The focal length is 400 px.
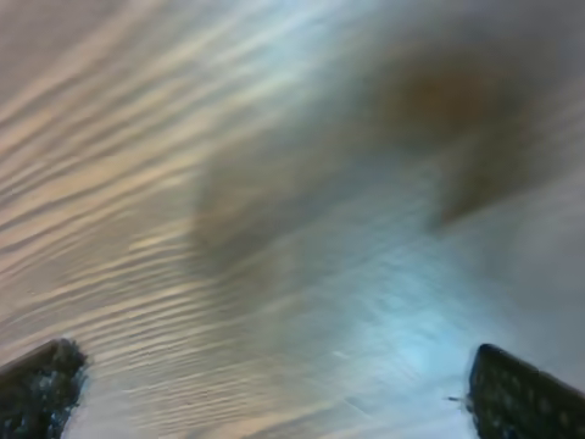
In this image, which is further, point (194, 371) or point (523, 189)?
point (194, 371)

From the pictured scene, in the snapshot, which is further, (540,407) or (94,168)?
(94,168)

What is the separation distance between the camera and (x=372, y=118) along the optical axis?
0.117m

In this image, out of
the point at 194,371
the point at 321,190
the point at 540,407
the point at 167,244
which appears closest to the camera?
the point at 540,407

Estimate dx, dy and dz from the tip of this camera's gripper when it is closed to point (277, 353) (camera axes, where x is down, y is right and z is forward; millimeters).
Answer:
(20, -3, 66)

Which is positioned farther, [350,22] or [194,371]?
[194,371]

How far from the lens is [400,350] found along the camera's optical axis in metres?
0.147

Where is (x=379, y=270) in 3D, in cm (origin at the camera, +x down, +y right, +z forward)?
(1.7, 3.0, 13.6)

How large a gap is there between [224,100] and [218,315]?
0.277 feet

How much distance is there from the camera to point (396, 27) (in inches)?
4.19

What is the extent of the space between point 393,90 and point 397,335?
0.086 m

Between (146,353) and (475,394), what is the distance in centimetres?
13.9

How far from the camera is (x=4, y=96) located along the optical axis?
141 millimetres

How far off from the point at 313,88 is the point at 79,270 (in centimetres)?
12.5

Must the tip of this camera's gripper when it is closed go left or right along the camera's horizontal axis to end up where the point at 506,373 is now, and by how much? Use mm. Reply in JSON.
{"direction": "right", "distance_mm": 47}

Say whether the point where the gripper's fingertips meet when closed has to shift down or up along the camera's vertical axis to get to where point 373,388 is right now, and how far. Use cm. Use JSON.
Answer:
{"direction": "down", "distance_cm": 3.2}

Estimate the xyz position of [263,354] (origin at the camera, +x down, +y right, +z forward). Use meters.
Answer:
(0.055, -0.012, 0.163)

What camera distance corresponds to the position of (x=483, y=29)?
0.102m

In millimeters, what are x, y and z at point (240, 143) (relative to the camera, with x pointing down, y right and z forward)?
(-25, -17, 129)

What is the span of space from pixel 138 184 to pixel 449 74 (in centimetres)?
10.9

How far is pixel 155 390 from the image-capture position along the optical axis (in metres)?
0.187

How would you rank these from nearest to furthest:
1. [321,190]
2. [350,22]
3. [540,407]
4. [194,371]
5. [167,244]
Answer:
[540,407] < [350,22] < [321,190] < [167,244] < [194,371]

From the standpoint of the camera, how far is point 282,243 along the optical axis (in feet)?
0.460

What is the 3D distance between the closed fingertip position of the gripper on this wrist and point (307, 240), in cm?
5.1

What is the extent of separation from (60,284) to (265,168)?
114mm

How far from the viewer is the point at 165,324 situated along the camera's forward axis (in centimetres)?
16.8

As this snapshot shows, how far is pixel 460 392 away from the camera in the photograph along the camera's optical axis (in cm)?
14.8
